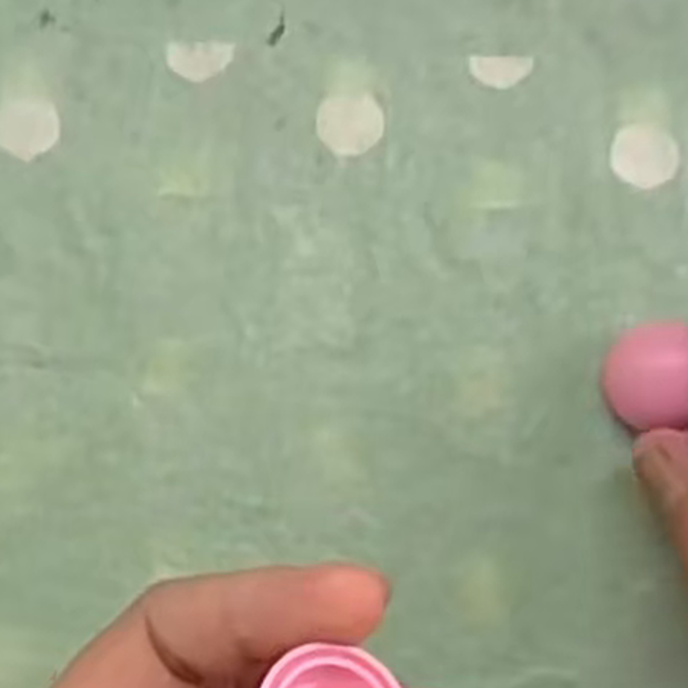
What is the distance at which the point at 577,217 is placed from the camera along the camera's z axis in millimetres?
311

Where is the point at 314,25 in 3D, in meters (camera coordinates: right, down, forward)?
(-0.008, -0.084, 0.311)

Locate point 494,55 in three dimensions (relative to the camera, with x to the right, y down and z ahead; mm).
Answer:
(39, -76, 314)

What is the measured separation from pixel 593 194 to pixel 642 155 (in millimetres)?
17

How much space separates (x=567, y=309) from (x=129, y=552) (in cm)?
12.6

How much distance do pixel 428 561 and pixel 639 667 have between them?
0.056 m

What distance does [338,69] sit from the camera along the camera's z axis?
1.017 feet

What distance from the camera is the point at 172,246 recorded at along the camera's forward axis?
30.2cm

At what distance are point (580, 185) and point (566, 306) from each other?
0.032 m

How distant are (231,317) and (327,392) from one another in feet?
0.102

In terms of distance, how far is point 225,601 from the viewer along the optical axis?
23.2 centimetres

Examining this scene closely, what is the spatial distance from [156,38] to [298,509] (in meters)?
0.128

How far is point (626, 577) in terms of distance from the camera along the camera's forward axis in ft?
0.984

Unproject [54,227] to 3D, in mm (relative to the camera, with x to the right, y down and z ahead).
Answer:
(-75, -30, 300)

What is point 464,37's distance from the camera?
315 millimetres

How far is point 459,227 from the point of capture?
309 mm

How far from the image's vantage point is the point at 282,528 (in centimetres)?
29.5

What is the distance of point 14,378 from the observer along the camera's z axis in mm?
294
